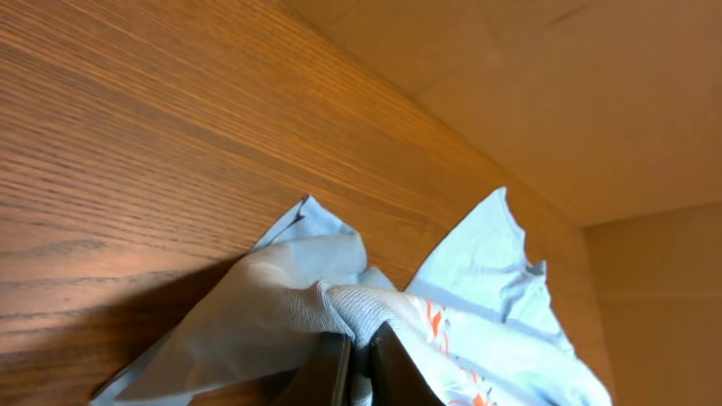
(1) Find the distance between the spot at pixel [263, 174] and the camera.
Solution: 28.2 centimetres, roughly.
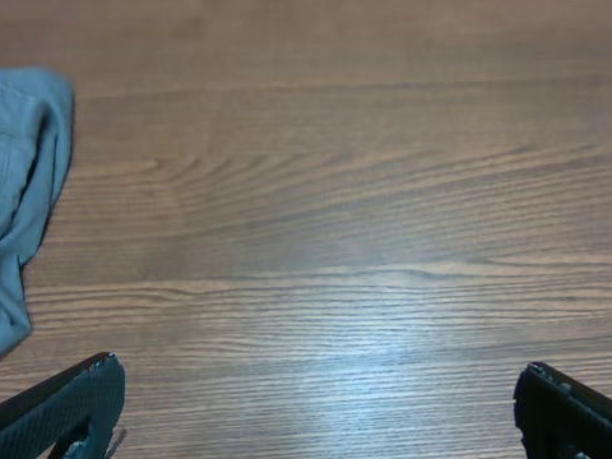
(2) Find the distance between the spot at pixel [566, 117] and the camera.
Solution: 43.0 centimetres, roughly.
